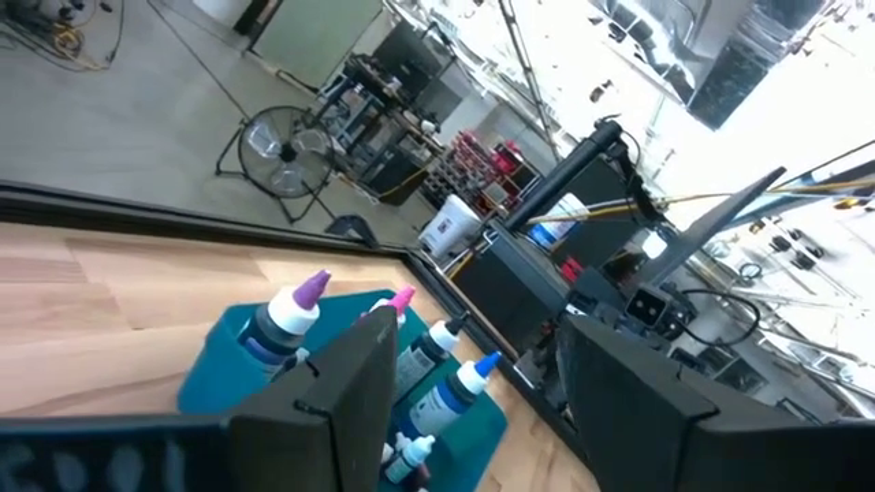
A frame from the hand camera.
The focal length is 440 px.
Input: Report the longest visible dimension of the bottle at <451, 397>.
Output: 11.1 cm
Input: How much is the width of the bottle at <451, 397>?
Output: 3.2 cm
Input: which is nearer, the bottle at <451, 397> or the teal bin at <226, 376>
Output: the teal bin
